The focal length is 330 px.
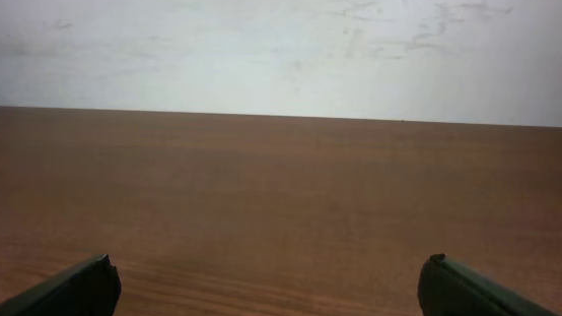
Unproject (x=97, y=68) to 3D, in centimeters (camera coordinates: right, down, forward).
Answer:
(-37.1, -18.1, 64.3)

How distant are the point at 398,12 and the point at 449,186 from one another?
27.9 cm

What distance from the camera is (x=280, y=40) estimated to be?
22.18 inches

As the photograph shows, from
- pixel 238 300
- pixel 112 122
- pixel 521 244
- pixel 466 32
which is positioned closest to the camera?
pixel 238 300

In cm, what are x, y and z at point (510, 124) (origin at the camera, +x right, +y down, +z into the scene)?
(39.4, -5.8, 57.6)

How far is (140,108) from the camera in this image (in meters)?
0.68

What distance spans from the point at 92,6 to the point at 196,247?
51.2 cm

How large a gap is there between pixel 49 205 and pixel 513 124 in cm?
72.5

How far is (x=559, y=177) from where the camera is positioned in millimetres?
439

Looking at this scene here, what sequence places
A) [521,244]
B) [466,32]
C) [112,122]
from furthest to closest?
[112,122]
[466,32]
[521,244]

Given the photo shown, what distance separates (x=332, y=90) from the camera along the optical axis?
59.5 centimetres

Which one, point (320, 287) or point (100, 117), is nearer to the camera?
point (320, 287)

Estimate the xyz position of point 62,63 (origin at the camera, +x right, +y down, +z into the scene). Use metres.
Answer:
(-0.451, -0.195, 0.650)

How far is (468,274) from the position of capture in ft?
0.26

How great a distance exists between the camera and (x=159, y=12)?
570 mm

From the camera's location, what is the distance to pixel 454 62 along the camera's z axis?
54.1 cm

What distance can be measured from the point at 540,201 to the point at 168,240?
428 mm

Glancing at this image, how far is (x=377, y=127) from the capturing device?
1.900 ft

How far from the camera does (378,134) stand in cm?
55.2

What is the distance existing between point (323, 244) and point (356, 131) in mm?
274

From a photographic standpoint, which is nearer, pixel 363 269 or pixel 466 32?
pixel 363 269

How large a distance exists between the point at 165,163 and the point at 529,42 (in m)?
0.58
